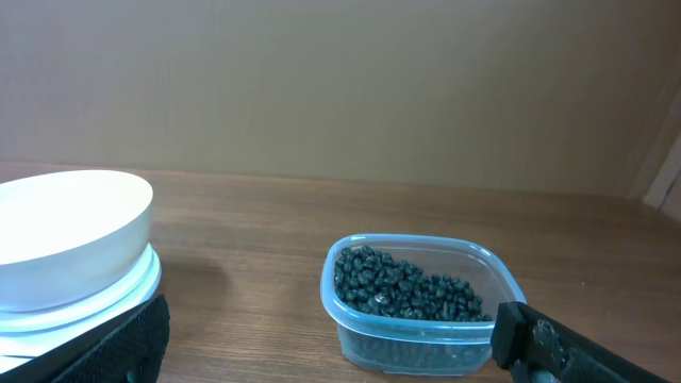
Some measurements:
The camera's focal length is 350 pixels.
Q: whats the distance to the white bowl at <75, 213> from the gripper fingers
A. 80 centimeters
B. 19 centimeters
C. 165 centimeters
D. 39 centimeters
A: D. 39 centimeters
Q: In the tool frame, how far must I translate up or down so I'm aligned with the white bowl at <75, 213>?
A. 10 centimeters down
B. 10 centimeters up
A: A. 10 centimeters down
